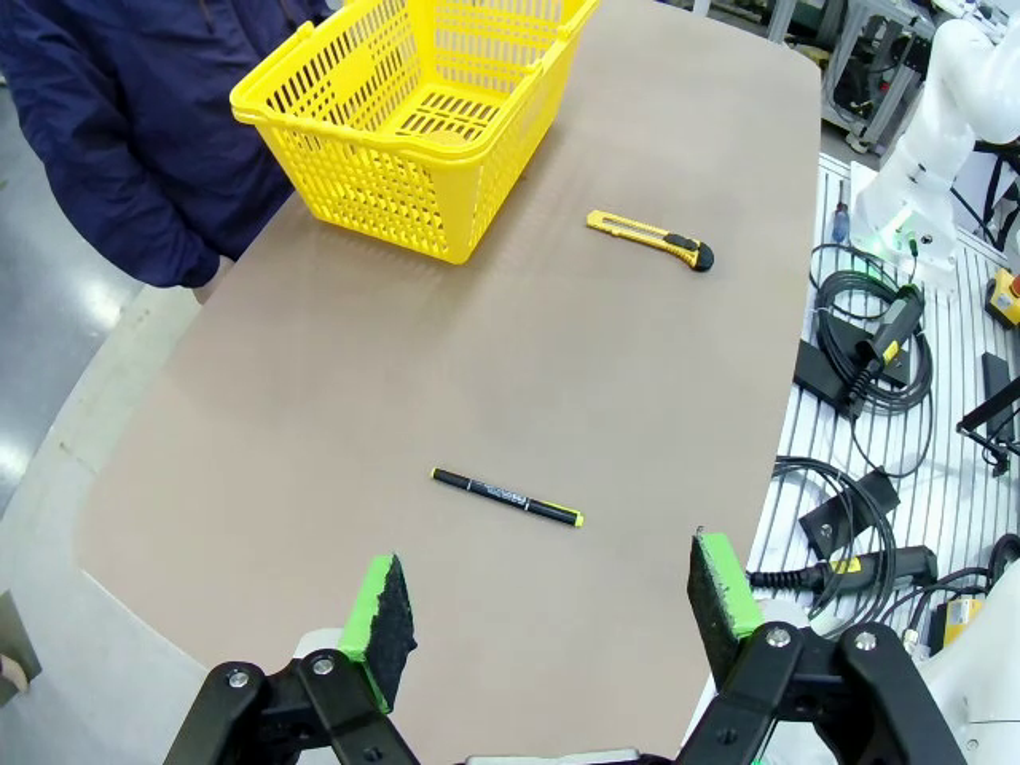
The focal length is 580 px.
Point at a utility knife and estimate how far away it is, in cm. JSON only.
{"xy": [647, 238], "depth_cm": 60.1}
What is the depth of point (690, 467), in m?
0.500
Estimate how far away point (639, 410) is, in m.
0.523
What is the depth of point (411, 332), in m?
0.552
